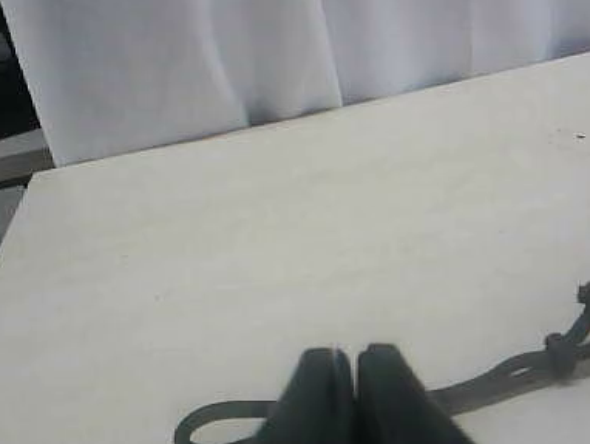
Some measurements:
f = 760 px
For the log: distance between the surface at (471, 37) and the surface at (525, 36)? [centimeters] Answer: 4.9 centimeters
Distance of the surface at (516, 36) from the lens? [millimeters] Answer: 668 millimeters
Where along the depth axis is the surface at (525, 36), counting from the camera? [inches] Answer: 26.3 inches
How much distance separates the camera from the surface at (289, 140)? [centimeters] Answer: 65.5 centimeters
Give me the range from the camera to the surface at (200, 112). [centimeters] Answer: 69.1 centimeters
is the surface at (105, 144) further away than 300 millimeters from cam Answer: Yep
